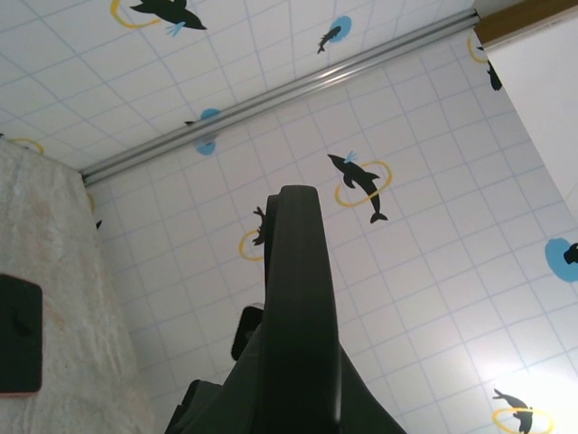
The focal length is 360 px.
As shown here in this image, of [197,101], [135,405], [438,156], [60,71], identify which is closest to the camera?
[60,71]

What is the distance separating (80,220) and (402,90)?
734mm

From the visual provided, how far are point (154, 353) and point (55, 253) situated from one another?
30.6 cm

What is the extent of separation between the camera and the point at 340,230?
768mm

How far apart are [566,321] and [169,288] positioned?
833 millimetres

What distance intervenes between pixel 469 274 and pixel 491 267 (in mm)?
50

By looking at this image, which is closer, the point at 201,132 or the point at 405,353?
the point at 405,353

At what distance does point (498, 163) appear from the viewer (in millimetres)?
765

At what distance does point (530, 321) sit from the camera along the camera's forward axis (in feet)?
2.359

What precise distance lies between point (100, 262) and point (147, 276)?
0.112 meters

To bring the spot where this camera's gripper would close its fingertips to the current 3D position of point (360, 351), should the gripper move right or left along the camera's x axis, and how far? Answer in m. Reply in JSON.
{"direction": "right", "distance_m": 0.149}

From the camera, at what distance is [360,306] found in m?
0.743

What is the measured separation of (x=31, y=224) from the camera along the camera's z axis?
1.800ft

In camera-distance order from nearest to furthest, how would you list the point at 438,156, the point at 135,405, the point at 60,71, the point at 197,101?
the point at 60,71 → the point at 135,405 → the point at 197,101 → the point at 438,156

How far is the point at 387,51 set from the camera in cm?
78.7

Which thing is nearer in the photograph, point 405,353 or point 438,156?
point 405,353

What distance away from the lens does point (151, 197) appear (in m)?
0.804

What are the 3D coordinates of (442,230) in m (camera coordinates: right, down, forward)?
(0.331, 0.024, 0.754)

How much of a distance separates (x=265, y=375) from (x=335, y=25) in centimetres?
72.6

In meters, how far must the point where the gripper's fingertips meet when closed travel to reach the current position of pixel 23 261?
0.560

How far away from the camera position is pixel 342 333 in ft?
2.421

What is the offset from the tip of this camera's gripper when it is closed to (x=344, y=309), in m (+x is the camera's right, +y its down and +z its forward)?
(0.117, 0.158, 0.649)

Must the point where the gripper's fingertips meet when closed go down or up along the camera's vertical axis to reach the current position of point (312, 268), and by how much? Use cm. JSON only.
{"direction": "up", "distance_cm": 2.3}

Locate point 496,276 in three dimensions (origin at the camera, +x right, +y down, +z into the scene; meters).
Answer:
(0.436, 0.120, 0.735)

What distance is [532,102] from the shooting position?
1.231 metres

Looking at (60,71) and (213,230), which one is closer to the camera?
(60,71)

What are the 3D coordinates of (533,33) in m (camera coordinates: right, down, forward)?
(0.827, -0.625, 1.180)
